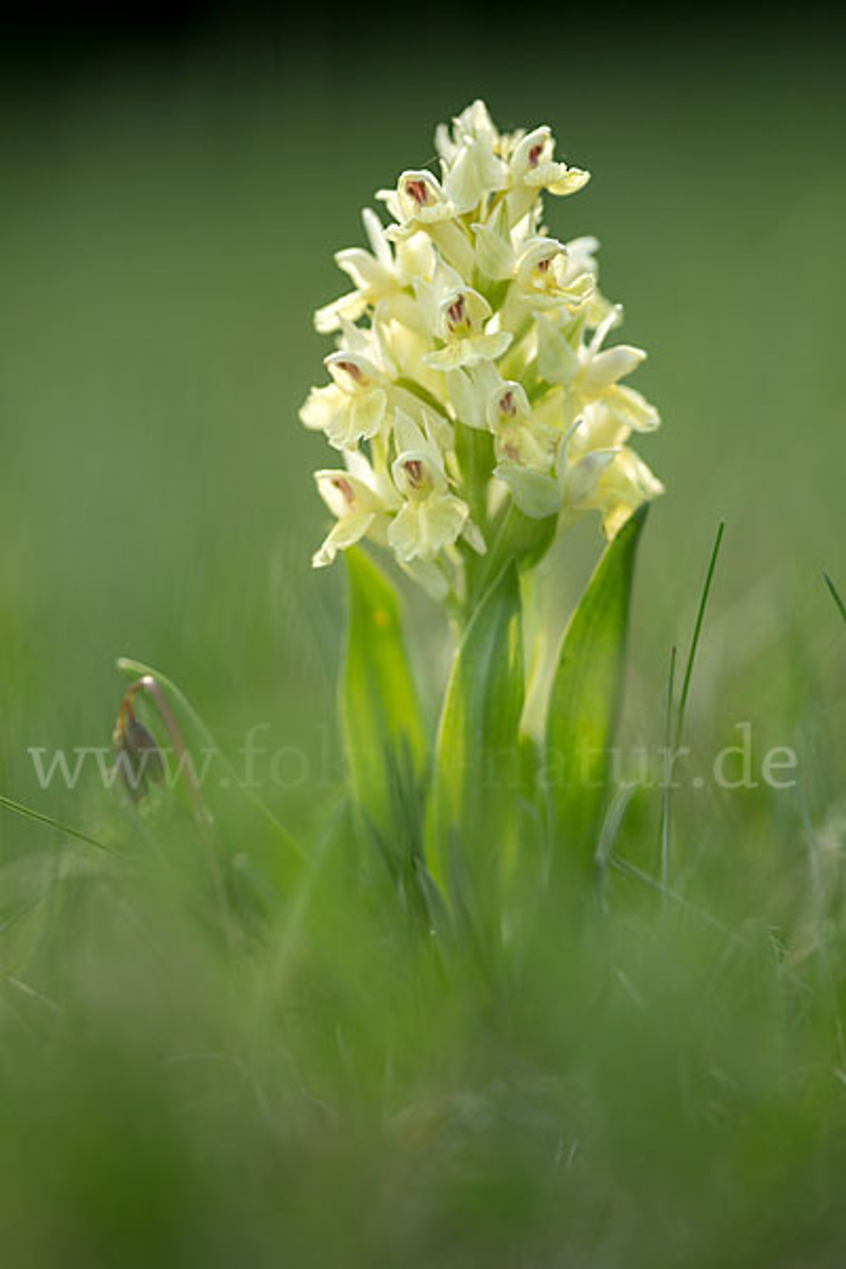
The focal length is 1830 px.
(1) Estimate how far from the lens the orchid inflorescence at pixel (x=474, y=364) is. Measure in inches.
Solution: 9.6
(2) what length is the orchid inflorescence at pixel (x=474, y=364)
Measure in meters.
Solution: 0.067
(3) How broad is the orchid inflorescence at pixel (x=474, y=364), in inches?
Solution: 1.8
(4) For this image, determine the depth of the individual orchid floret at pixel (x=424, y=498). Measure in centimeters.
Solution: 25.1
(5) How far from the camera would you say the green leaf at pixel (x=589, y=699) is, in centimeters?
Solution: 25.4
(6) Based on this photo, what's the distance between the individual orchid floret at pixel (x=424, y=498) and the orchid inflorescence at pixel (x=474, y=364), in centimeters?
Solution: 2.0
